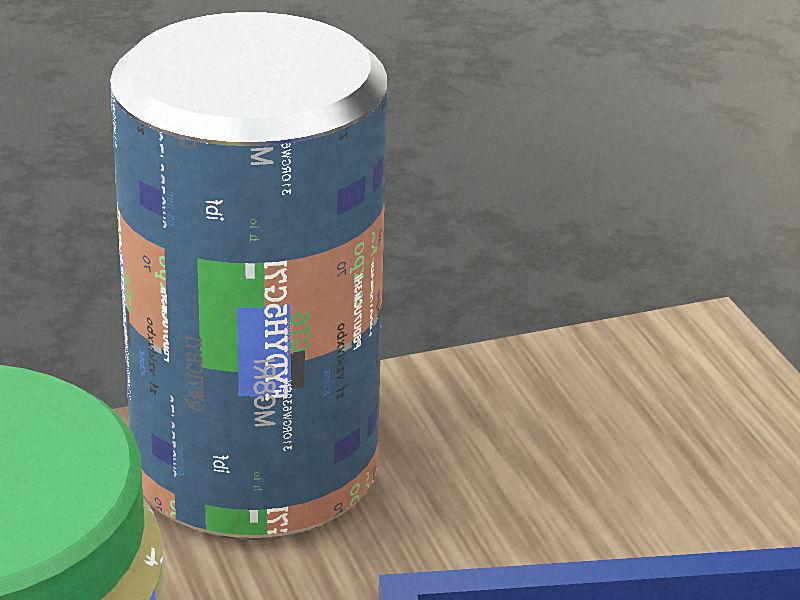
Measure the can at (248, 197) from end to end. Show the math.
Physical size ≈ 13.3 cm
Endpoints: (248, 12), (248, 539)
Size in pixels = 539 − 12 = 527 px
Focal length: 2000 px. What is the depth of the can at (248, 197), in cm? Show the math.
Distance from the camera = focal length × physical size ÷ size in pixels = 2000 × 13.3 ÷ 527 = 50.5 cm
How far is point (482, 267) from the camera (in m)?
0.638
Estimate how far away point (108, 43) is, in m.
0.772
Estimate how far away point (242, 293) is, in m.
0.473
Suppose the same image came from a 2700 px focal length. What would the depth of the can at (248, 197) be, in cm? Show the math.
Distance from the camera = focal length × physical size ÷ size in pixels = 2700 × 13.3 ÷ 527 = 68.1 cm
